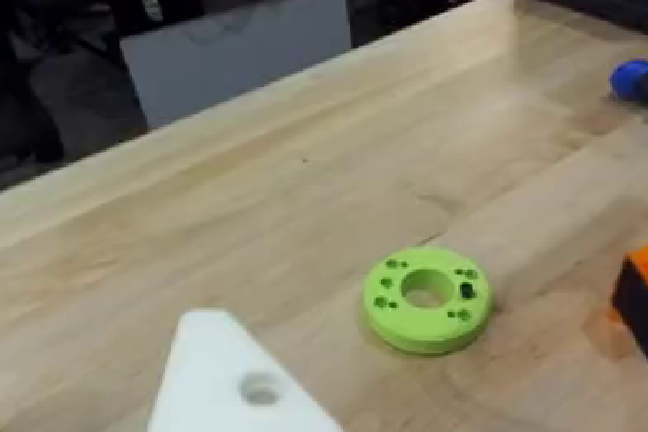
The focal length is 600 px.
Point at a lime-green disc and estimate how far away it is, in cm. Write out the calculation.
Position in the image: (426, 294)
Endpoints: (363, 300), (490, 300)
Apparent size = 490 - 363 = 127 px
Real size: about 8.7 cm
Depth = focal length * real size / apparent size = 600 * 8.7 / 127 = 41.1 cm
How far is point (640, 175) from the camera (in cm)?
52.9
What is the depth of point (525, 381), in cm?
38.6
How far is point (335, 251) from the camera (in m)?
0.488
